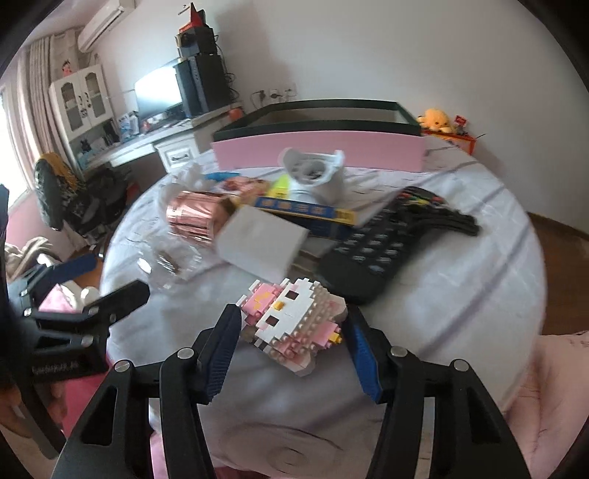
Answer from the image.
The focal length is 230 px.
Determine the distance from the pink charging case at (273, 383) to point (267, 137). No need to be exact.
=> Not found.
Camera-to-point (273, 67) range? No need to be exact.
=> 103 centimetres.
